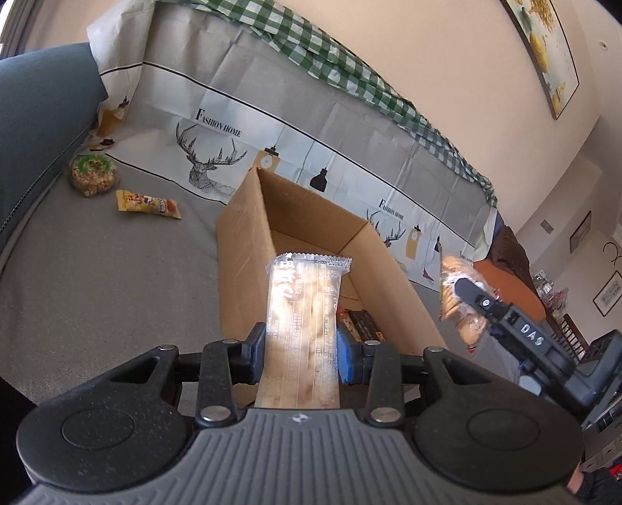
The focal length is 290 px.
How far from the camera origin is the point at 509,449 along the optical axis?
0.04 meters

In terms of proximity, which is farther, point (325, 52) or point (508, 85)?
point (508, 85)

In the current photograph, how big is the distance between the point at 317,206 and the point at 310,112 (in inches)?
12.69

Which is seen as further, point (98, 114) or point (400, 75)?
point (400, 75)

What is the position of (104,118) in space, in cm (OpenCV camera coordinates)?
(-40.8, -29.4, 43.9)

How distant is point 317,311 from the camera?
0.14 metres

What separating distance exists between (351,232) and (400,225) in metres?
0.45

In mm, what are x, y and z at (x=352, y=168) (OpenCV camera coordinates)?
(151, -276, 823)

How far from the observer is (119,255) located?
12.62 inches

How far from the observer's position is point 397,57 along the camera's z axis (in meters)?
0.76

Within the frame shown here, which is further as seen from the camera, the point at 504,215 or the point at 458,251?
the point at 504,215

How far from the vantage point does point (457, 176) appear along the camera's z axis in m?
1.02

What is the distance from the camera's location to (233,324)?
0.32m

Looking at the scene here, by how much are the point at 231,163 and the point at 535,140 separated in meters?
1.76

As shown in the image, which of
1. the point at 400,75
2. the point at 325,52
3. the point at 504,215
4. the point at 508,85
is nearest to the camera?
the point at 325,52

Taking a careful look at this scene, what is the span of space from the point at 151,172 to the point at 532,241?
3313mm

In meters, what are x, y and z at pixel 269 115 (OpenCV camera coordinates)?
(-0.081, -0.362, 0.656)

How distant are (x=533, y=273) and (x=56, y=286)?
149.48 inches

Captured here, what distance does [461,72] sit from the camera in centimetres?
84.7

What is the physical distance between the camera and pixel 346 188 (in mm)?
842

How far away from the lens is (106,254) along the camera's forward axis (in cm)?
30.7

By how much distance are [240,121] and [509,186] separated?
1.59 metres

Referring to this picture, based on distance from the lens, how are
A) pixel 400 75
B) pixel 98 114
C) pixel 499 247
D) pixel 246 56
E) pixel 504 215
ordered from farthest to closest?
pixel 504 215, pixel 499 247, pixel 400 75, pixel 246 56, pixel 98 114
